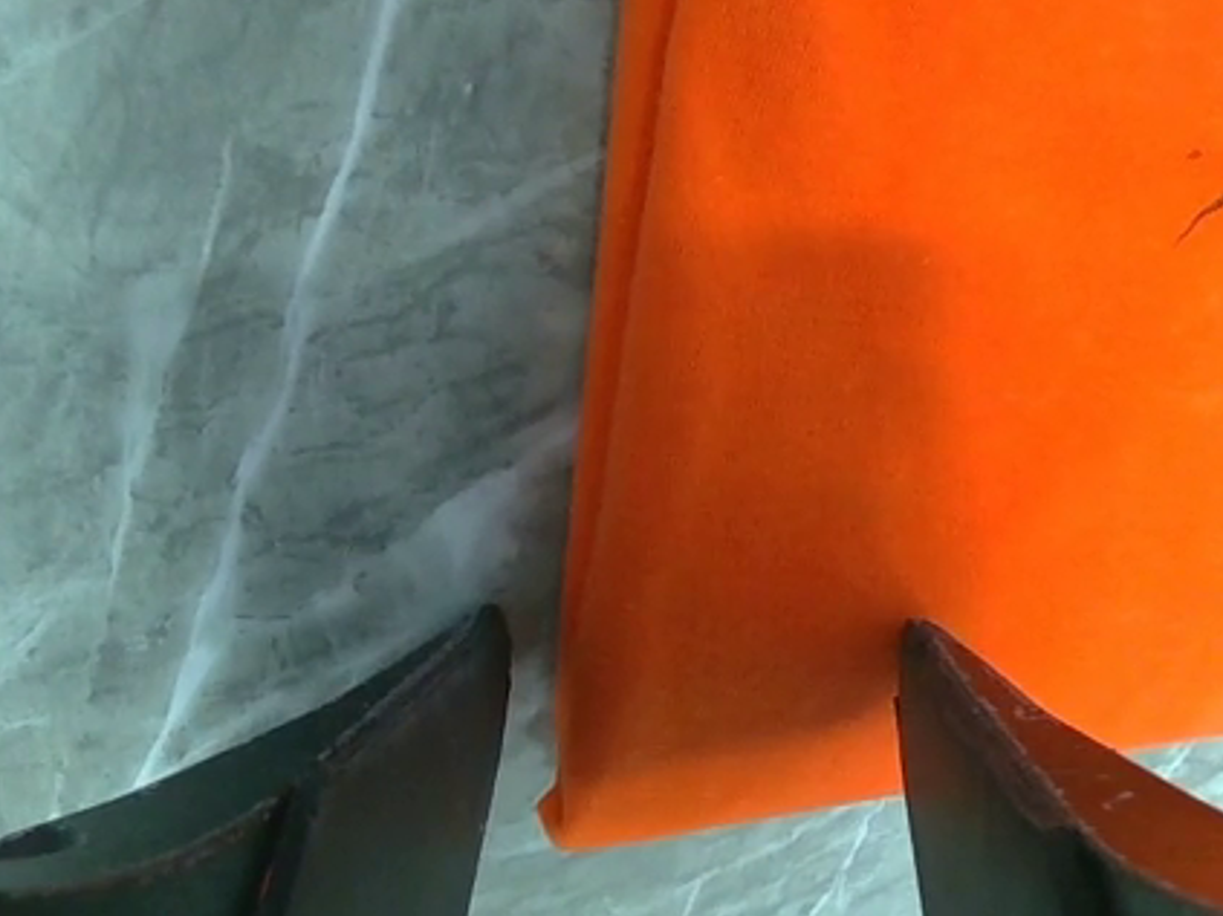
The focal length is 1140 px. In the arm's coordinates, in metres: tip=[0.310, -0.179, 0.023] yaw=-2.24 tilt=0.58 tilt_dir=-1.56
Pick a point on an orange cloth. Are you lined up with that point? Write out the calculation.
Orange cloth: at (1134, 255)
Where the gripper would land: (696, 641)
Gap right in the picture ~ 0.063 m
Gap up in the picture ~ 0.044 m
Picture right, in the arm's axes = (cos(yaw), sin(yaw)) = (cos(-2.24), sin(-2.24)) = (-0.620, -0.784)
Picture up, in the arm's axes = (-sin(yaw), cos(yaw)) = (0.784, -0.620)
Move = gap right * picture right + gap up * picture up = 0.063 * (-0.620, -0.784) + 0.044 * (0.784, -0.620) = (-0.005, -0.077) m
Target = tip + move = (0.310, -0.179) + (-0.005, -0.077) = (0.305, -0.256) m
Length of the move = sqrt((-0.005)**2 + (-0.077)**2) = 0.077 m
Lined up (within 0.02 m)? 0.077 >= 0.02, so no
